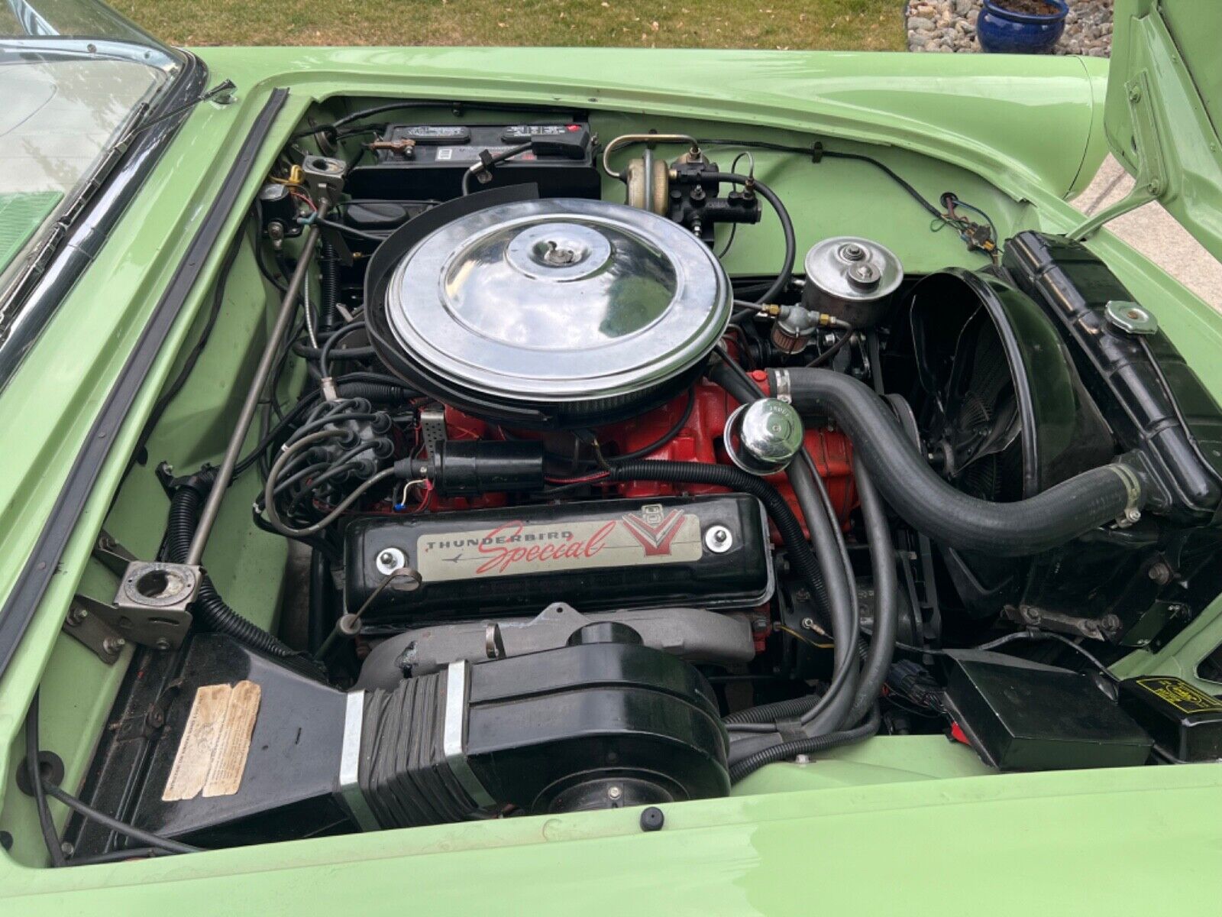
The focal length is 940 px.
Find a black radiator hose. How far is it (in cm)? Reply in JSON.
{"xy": [941, 497], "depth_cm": 115.8}
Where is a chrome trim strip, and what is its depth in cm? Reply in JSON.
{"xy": [458, 733], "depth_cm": 97.6}
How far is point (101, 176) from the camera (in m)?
1.40
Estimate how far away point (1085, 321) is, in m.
1.27
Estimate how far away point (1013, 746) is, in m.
1.05
